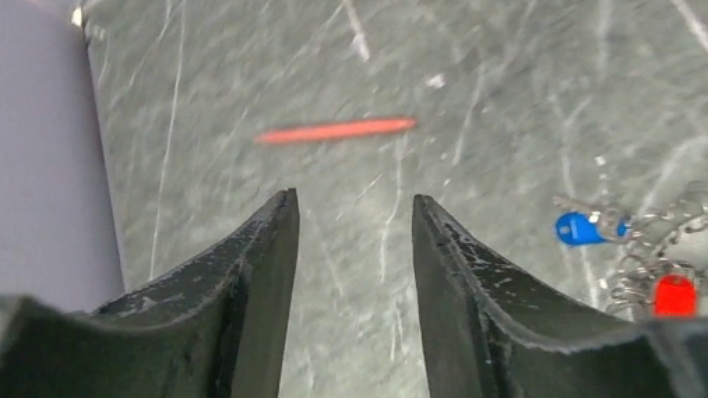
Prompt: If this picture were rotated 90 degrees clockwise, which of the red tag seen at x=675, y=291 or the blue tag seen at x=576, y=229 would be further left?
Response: The red tag

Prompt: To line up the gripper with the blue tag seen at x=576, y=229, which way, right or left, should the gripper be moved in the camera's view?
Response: Right

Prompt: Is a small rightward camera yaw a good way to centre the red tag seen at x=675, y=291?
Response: Yes

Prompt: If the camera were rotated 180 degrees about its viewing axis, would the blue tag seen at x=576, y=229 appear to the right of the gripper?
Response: No

